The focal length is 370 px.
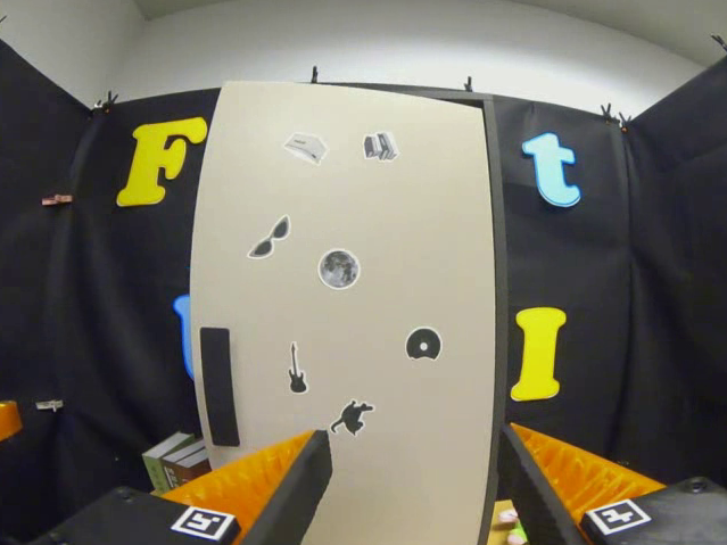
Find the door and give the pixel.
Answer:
(357,305)

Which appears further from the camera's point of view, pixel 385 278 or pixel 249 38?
pixel 249 38

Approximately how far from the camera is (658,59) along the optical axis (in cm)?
104.5

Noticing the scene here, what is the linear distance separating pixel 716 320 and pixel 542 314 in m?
0.52

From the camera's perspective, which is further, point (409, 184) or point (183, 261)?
point (183, 261)

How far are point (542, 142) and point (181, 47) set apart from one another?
1.24 meters

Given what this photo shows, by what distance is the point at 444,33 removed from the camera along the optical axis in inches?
41.16

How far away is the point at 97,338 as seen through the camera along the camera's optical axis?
2.384ft

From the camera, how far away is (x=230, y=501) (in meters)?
0.09

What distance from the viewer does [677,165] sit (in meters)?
0.71

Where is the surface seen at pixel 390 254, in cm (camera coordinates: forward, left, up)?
(39.1, -2.9, 2.2)

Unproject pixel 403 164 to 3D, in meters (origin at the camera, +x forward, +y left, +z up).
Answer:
(0.405, -0.044, 0.142)

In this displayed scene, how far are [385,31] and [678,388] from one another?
1616mm

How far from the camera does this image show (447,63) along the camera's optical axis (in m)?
1.03

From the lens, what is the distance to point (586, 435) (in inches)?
36.95

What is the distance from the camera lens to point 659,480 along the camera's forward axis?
64.9 cm

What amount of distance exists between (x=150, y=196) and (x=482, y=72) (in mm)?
1130

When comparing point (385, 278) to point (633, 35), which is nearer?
point (385, 278)
